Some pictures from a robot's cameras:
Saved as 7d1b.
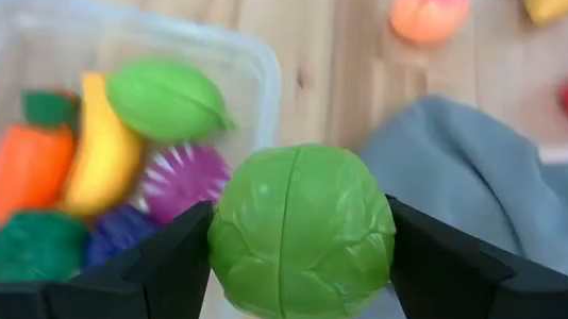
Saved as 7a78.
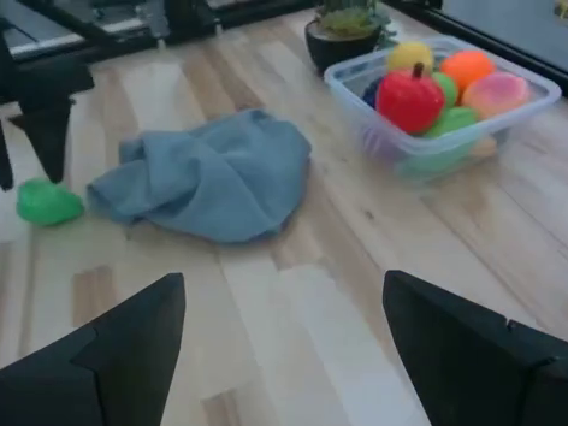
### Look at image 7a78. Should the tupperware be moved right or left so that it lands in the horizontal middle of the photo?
Left.

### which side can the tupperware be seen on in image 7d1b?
Left.

